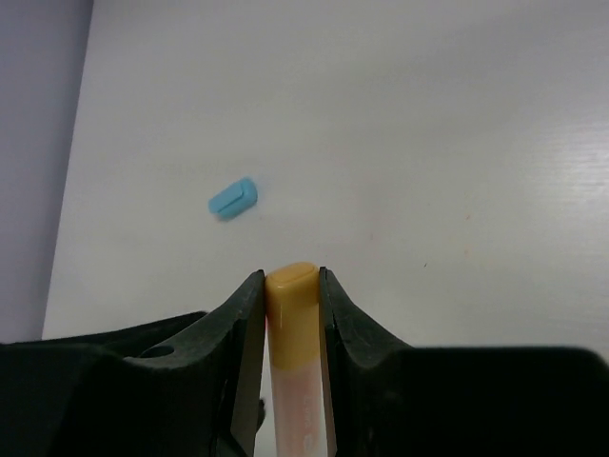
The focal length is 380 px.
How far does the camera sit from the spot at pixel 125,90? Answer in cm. It's roughly 48.4 centimeters from the lens.
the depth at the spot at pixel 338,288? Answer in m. Roughly 0.123 meters from the viewpoint.
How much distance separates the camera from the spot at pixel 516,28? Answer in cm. The spot at pixel 516,28 sits about 23.3 centimeters away.
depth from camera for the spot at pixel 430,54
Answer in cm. The camera is 26.2 centimeters from the spot at pixel 430,54.
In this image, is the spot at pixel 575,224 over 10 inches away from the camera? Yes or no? no
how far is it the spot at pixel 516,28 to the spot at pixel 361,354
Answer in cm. approx 25.3 centimeters
